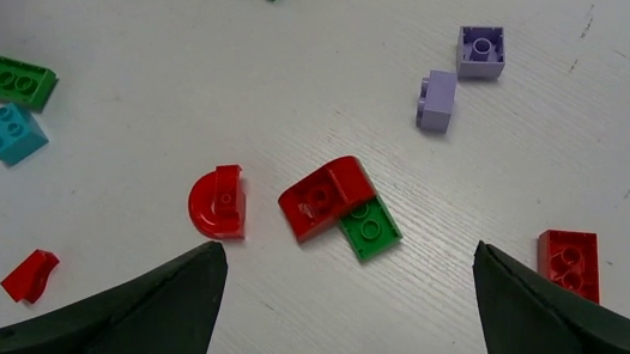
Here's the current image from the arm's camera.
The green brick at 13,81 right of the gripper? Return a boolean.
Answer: False
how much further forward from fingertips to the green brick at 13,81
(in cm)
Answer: Around 21.6 centimeters forward.
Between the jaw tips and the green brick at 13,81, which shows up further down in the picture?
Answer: In the picture, the jaw tips appear further down.
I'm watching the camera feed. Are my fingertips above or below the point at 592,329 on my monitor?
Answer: In the frame, the fingertips are above the point at 592,329.
